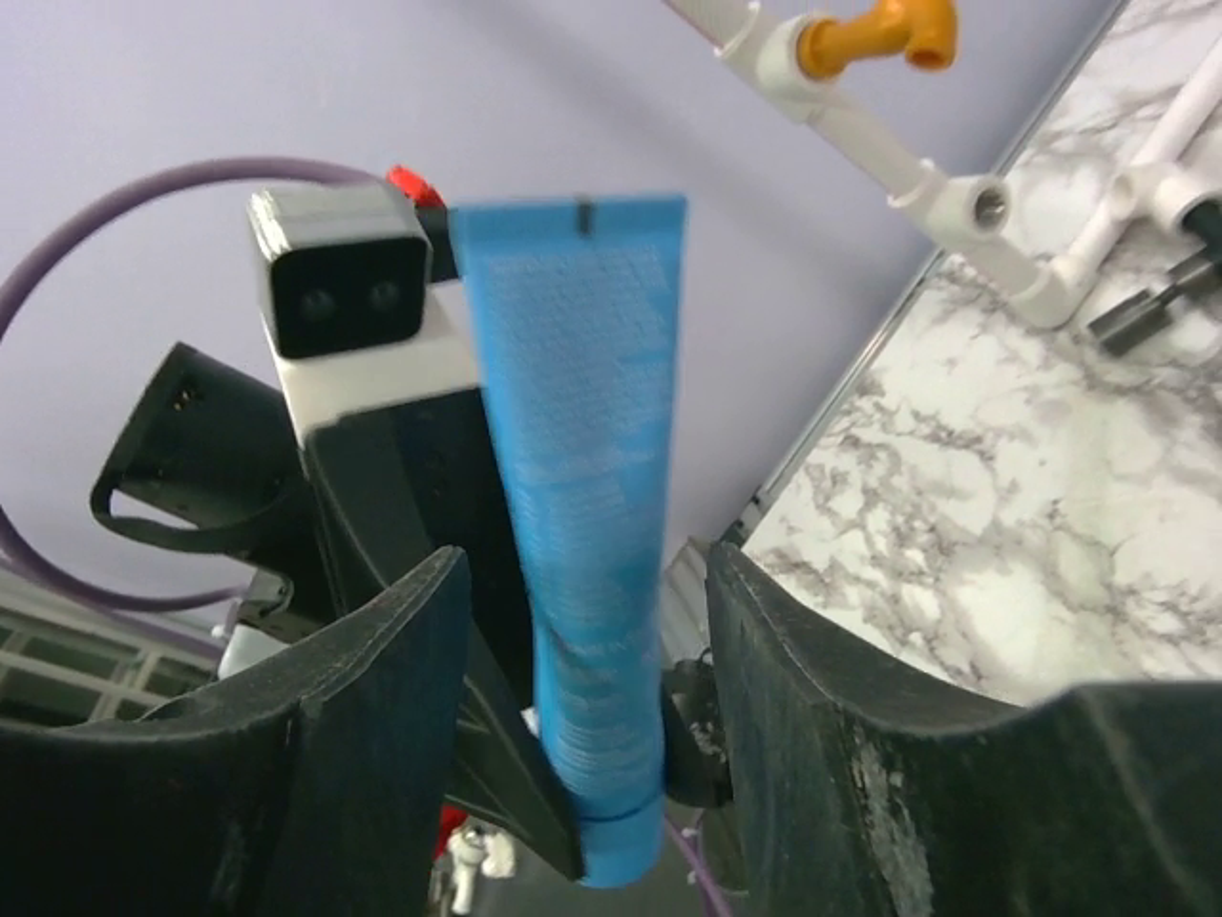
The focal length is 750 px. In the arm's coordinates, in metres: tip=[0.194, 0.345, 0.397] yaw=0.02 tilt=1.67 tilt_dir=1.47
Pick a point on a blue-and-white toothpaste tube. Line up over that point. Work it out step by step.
Blue-and-white toothpaste tube: at (569, 281)
Where the gripper would land: (587, 562)
Error right in the image: about 0.041 m (measured parallel to the ground, though from here the point appears left of the landing spot)
Error up in the image: about 0.014 m
Image right, in the arm's axes = (cos(yaw), sin(yaw)) = (cos(0.02), sin(0.02)) = (1.000, 0.020)
Image up, in the arm's axes = (-sin(yaw), cos(yaw)) = (-0.020, 1.000)
Move = error right * image right + error up * image up = 0.041 * (1.000, 0.020) + 0.014 * (-0.020, 1.000) = (0.041, 0.015) m
Goal = tip + move = (0.194, 0.345) + (0.041, 0.015) = (0.235, 0.360) m
Length of the move = sqrt(0.041^2 + 0.015^2) = 0.044 m
Lined up already (within 0.02 m)? 0.044 >= 0.02, so no
